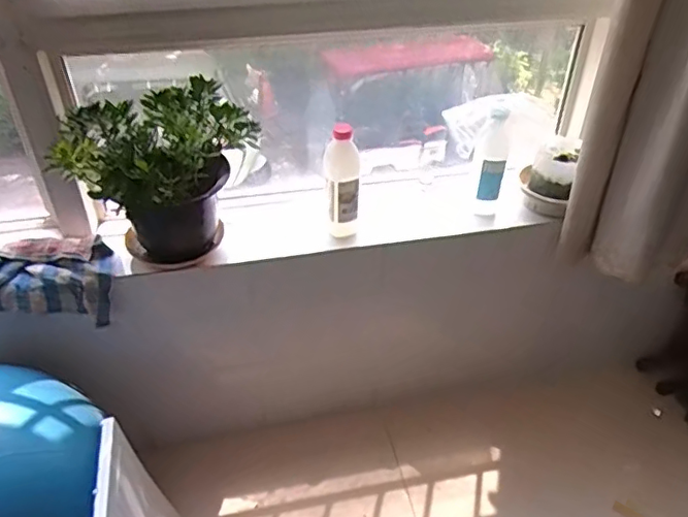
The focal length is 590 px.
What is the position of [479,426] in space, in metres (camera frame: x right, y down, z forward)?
(0.364, 0.453, 1.592)

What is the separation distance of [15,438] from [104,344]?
309 millimetres

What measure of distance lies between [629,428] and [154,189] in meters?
1.36

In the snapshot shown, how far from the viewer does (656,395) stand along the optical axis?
1622mm

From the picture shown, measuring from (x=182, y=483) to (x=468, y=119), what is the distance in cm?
119.3

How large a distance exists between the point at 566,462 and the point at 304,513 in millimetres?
676

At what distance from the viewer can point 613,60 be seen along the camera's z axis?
109.2cm

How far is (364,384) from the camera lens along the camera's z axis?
167.7 centimetres

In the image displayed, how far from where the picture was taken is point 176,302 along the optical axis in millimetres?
1347

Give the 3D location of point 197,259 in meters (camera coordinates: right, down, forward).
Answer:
(-0.314, 0.002, 1.267)

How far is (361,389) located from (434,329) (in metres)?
0.27

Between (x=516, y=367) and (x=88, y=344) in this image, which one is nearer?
(x=88, y=344)

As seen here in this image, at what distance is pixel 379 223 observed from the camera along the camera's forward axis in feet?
4.37

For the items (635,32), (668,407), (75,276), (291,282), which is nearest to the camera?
(635,32)

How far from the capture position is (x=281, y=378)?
5.285ft

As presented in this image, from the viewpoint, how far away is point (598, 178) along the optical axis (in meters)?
1.24

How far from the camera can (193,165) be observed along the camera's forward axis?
106.4cm

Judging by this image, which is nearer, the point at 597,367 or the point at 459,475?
the point at 459,475

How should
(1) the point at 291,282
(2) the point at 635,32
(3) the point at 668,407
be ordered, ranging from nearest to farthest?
(2) the point at 635,32, (1) the point at 291,282, (3) the point at 668,407

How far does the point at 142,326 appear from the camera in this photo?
1343mm

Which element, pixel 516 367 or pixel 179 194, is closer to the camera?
pixel 179 194

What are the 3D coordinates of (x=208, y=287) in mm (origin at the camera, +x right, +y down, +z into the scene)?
(-308, 66, 1349)

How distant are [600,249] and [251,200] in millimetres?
787
